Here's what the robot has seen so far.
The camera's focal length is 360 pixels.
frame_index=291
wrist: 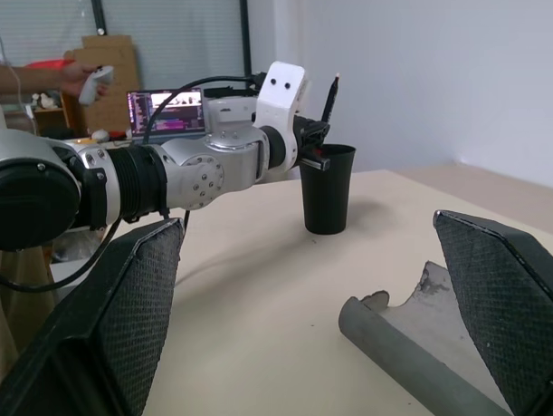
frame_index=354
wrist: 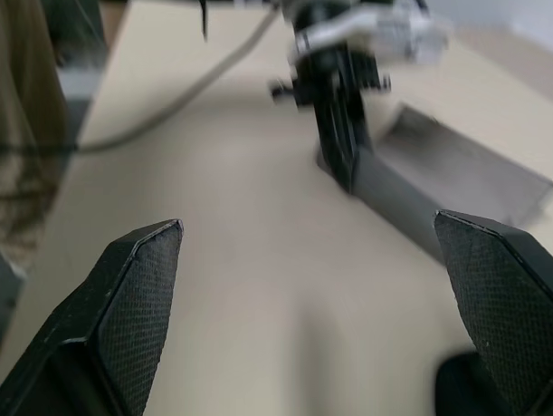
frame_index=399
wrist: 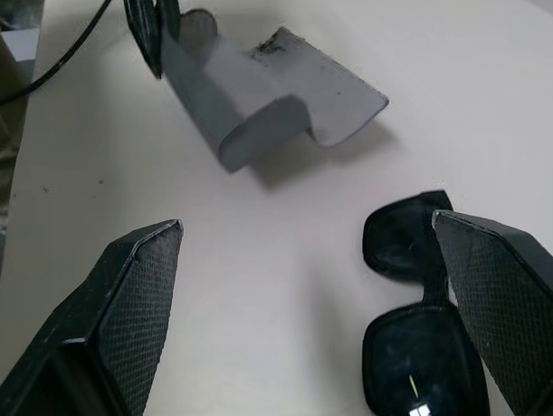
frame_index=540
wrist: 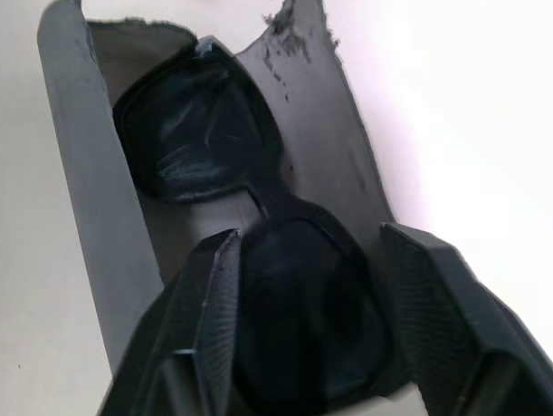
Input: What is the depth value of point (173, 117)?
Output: About 0.130 metres.
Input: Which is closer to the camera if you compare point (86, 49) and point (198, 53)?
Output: Should be point (86, 49).
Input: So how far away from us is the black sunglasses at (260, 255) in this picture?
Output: Estimated at 0.117 metres.
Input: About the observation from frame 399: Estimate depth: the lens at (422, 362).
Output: It's roughly 0.164 metres from the lens.
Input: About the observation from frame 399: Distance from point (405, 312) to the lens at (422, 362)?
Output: Straight line: 0.025 metres.
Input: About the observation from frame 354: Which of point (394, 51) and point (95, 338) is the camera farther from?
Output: Point (394, 51) is further away.
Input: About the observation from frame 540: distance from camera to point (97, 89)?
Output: It's roughly 0.107 metres from the lens.
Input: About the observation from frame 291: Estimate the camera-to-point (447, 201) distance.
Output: Roughly 0.591 metres from the viewpoint.
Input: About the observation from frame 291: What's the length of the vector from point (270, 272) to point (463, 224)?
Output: Approximately 0.328 metres.
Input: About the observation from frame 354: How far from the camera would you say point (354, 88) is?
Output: It's about 0.260 metres away.
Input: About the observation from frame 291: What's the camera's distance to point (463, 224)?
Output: The camera is 0.087 metres from point (463, 224).
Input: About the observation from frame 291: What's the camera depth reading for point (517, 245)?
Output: Somewhere near 0.072 metres.
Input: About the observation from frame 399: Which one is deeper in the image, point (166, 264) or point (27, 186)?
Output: Point (27, 186).
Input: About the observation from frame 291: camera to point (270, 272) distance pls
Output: That's 0.403 metres.
